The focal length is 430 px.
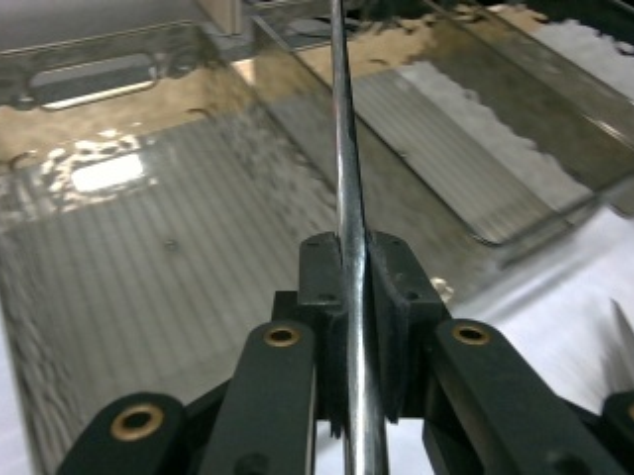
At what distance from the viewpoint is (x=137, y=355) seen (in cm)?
22.9

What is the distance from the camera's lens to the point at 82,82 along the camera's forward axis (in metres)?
0.30

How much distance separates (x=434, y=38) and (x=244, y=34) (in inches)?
6.62

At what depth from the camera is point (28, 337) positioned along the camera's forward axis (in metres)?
0.17

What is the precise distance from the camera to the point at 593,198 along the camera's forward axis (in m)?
0.24

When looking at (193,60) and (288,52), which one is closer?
(288,52)

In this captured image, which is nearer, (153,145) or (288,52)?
(288,52)

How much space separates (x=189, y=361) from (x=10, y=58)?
0.725ft

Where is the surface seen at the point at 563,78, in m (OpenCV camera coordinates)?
(0.195, -0.126, 0.338)

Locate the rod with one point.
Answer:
[349,228]

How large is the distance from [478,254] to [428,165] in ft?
0.50

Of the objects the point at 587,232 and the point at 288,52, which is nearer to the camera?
the point at 288,52

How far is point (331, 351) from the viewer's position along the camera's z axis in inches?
3.09

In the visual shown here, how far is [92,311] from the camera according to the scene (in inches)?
9.51

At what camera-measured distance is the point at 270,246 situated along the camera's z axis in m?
0.28

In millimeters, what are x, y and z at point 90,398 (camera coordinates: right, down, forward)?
(-113, 81, 213)

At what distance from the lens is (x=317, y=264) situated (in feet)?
0.31

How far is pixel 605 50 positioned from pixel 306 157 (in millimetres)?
397
